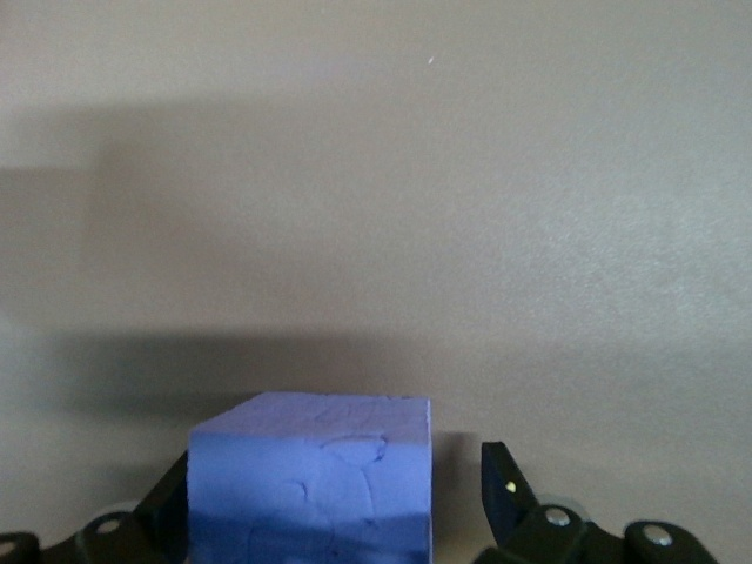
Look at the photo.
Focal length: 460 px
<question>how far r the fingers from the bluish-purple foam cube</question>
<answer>Approximately 6.3 cm.</answer>
